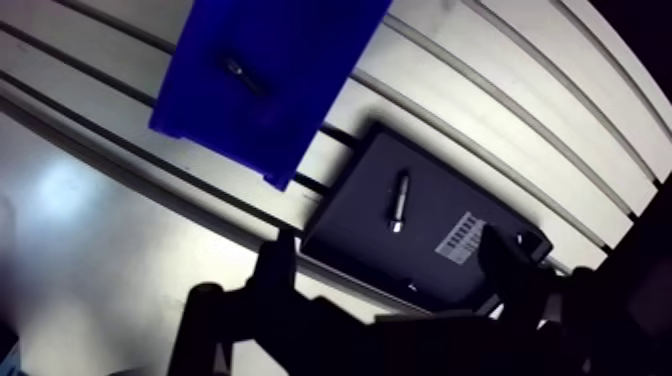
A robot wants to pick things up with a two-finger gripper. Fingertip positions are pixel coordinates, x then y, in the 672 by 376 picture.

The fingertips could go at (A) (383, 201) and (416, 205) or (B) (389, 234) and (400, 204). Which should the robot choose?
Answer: A

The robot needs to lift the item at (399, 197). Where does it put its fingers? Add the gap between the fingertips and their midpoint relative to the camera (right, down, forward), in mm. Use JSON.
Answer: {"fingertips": [[381, 199], [418, 207]], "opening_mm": 34, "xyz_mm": [67, 10, 322]}

